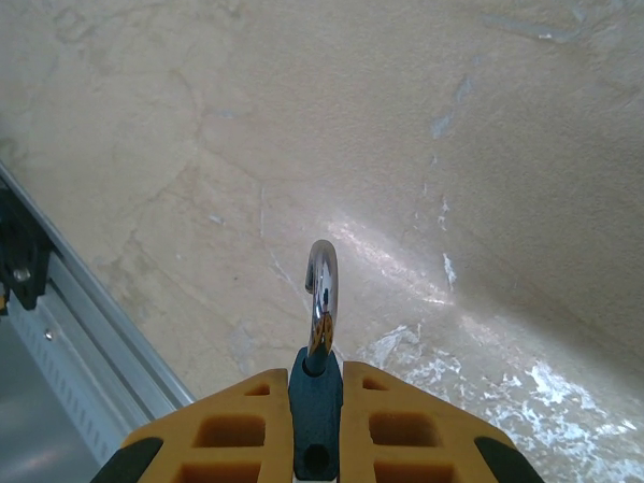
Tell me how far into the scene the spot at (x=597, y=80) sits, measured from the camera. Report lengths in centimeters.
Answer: It's roughly 10.3 cm from the lens.
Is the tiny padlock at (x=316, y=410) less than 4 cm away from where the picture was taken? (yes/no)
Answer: no
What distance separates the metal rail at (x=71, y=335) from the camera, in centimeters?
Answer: It's 30.7 cm away.
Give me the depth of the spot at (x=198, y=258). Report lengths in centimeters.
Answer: The camera is 20.6 cm from the spot at (x=198, y=258).
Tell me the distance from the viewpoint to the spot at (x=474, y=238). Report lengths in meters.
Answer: 0.126 m.
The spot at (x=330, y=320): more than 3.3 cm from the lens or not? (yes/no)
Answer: yes
